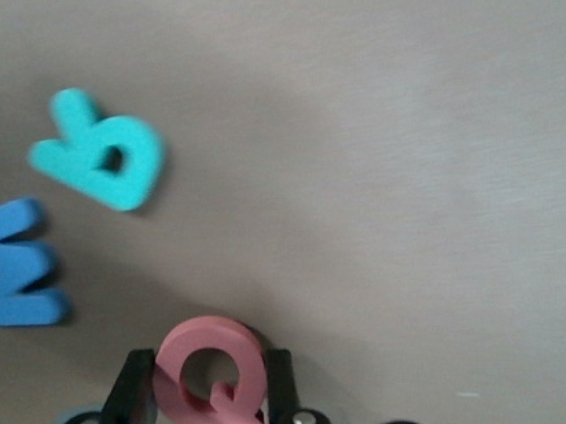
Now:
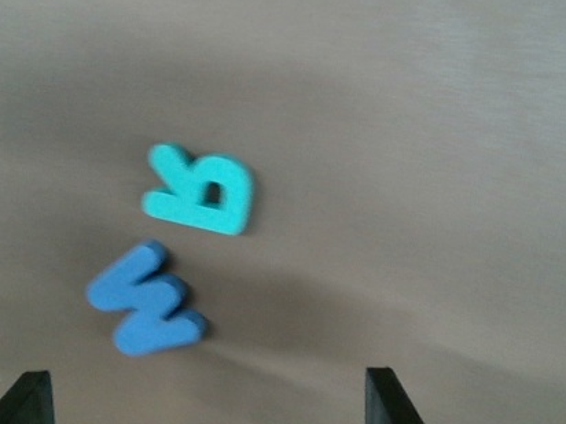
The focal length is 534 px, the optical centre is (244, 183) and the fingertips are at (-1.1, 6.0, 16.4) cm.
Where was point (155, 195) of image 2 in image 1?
[47, 145]
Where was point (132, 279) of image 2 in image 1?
out of view
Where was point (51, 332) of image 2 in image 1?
out of view
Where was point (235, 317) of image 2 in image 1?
[103, 307]
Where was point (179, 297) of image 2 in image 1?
[44, 269]
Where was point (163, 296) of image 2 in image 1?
[24, 264]
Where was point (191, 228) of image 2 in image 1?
[78, 193]
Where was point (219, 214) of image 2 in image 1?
[114, 184]
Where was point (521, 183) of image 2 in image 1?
[442, 229]
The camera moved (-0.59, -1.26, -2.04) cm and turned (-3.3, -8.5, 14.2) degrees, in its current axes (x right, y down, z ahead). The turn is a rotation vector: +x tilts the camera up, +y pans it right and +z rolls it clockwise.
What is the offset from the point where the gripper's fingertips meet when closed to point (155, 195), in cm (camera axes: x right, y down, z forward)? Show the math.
In image 1: (47, 145)
Lens distortion: small
Without the rotation = (47, 145) rotated by (3.3, 8.5, -14.2) degrees = (125, 155)
Shift in y = 155 - 195 = -40 px
Pixels from centre = 155 - 183 = -28 px
Depth = (focal length * move down - pixels from centre * move ahead) / shift = (534 * (-1.26) - (-28) * (-2.04)) / (-40) = (-672.84 - 57.12) / (-40) = -729.96 / (-40) = 18.2 cm
Right of the camera = (x - centre x) * depth / focal length = (155 - 244) * 18.2 / 534 = -3.0 cm
Down from the camera = (y - centre y) * depth / focal length = (195 - 183) * 18.2 / 534 = 0.4 cm
Offset = (right, down, depth) - fingertips = (-3.0, 0.4, 18.2) - (-1.1, 6.0, 16.4) = (-1.9, -5.6, 1.8) cm
Is that point where the fingertips would close? no
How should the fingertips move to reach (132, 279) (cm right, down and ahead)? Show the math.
In image 1: out of view, so can't triangulate
Depth by eye ≈ 18.5 cm
Right of the camera = (x - centre x) * depth / focal length = (132 - 244) * 18.5 / 534 = -3.9 cm
Down from the camera = (y - centre y) * depth / focal length = (279 - 183) * 18.5 / 534 = 3.3 cm
Offset = (right, down, depth) - fingertips = (-3.9, 3.3, 18.5) - (-1.1, 6.0, 16.4) = (-2.8, -2.7, 2.1) cm
Is that point where the fingertips would close? no
